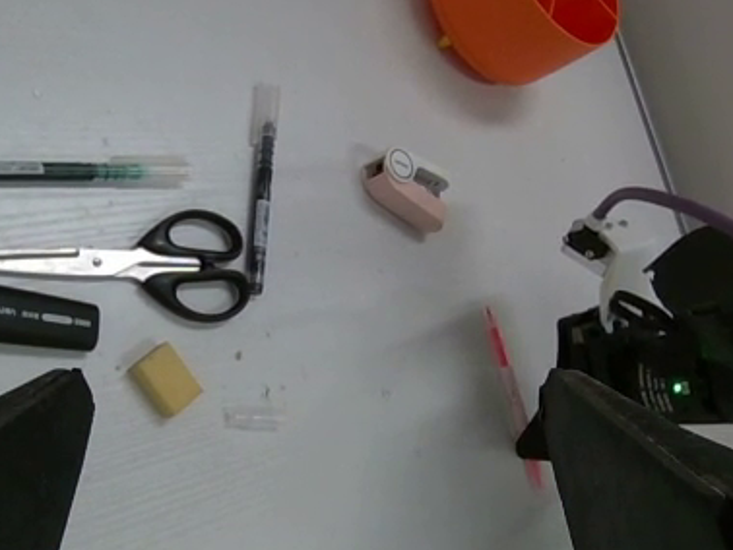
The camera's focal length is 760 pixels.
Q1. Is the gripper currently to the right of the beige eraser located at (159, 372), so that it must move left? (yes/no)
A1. yes

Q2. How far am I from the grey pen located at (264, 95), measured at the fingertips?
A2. Looks like 36.7 centimeters.

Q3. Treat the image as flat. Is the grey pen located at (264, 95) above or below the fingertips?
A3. The grey pen located at (264, 95) appears above the fingertips in the image.

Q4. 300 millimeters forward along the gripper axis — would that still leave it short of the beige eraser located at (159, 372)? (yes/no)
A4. no

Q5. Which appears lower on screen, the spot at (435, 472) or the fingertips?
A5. The spot at (435, 472) is lower in the picture.

